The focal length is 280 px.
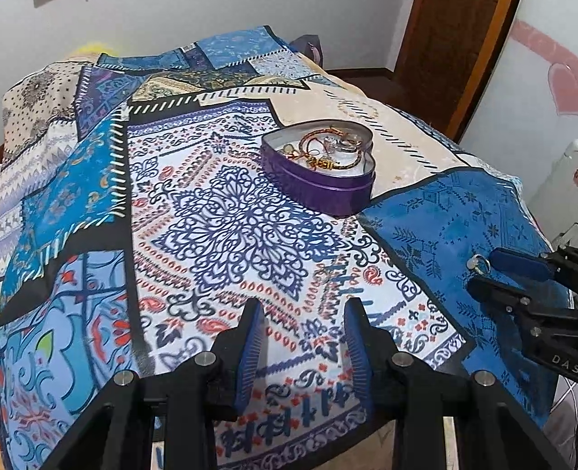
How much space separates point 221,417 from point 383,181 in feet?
0.731

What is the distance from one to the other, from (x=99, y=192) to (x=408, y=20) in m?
2.217

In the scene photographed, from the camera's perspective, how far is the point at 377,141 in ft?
0.916

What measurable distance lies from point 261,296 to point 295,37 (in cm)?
169.8

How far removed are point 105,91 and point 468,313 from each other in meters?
0.597

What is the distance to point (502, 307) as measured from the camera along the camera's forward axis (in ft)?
0.455

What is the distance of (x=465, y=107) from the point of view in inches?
37.00

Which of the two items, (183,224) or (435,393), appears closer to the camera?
(435,393)

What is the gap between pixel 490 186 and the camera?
0.761ft

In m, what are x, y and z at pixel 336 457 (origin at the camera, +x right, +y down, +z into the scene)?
(0.019, 0.097, 0.092)

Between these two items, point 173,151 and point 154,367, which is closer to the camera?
point 154,367

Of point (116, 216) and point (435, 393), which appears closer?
point (435, 393)

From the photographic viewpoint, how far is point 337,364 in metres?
0.132

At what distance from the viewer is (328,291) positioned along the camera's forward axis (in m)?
0.169

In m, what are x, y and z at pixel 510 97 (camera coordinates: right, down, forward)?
(0.872, -0.554, 0.749)

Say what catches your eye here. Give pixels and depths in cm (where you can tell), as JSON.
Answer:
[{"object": "ring", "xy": [479, 265]}, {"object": "patchwork bedspread", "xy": [194, 225], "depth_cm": 19.4}]

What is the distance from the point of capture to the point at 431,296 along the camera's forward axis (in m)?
0.161

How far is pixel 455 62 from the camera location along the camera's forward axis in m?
1.303
